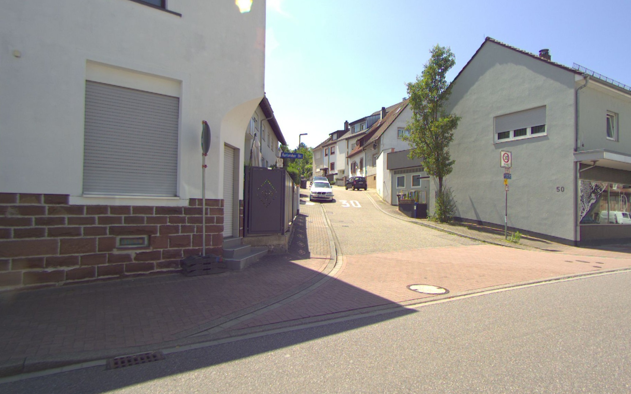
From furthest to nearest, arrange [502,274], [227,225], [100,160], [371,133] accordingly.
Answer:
[371,133] > [227,225] > [502,274] > [100,160]

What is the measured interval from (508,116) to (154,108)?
52.3 feet

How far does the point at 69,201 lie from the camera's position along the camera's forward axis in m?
6.26

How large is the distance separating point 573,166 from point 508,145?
9.52 feet

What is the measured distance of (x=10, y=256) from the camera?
5.79m

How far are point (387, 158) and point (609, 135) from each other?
42.8 feet

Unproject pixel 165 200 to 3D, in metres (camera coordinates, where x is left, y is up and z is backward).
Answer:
(3.02, -0.07, -7.23)

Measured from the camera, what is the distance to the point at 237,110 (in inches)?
338

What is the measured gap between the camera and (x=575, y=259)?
34.2 ft

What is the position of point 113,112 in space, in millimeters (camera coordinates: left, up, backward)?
(3871, 1566, -6906)

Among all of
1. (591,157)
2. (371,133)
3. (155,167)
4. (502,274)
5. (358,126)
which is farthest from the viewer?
(358,126)

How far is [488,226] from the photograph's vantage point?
1680 cm

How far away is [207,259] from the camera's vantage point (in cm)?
727

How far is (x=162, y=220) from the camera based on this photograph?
7.17 meters

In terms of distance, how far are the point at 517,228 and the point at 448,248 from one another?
23.5ft

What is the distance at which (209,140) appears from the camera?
25.6 ft

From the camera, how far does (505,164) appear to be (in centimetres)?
1415

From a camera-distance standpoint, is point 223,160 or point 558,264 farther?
point 558,264

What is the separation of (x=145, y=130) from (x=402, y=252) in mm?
7418

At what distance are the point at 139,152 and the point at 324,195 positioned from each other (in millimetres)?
19459

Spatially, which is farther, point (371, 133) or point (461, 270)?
point (371, 133)

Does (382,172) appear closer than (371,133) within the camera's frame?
Yes

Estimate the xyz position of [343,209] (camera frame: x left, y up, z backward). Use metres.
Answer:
(-1.59, -0.68, -20.45)
